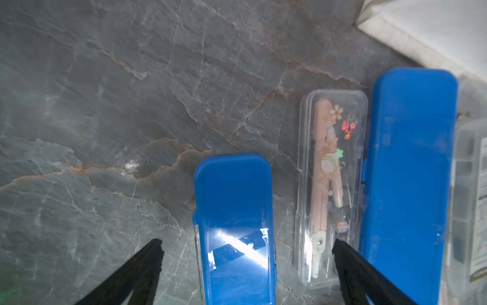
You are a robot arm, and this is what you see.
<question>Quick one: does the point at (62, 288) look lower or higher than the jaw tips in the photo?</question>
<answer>Lower</answer>
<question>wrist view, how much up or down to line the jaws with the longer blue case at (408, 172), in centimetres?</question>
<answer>Up by 2.2 cm</answer>
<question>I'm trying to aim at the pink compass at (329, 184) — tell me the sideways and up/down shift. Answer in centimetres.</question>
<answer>Right by 6.0 cm; up by 1.1 cm</answer>
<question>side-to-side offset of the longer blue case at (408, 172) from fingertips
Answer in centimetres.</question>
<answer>Right by 11.2 cm</answer>
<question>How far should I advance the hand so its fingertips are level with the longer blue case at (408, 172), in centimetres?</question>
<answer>3.7 cm</answer>
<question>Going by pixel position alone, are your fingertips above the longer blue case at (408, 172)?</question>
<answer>No</answer>
